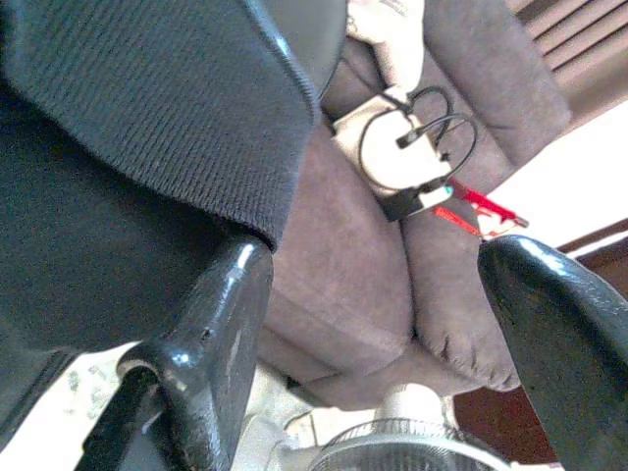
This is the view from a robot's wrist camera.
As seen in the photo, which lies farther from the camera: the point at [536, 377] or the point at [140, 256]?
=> the point at [140, 256]
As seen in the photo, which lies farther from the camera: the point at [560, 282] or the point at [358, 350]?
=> the point at [358, 350]
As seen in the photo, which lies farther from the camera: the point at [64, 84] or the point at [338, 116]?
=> the point at [338, 116]
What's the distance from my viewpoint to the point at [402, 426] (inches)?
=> around 23.5 inches
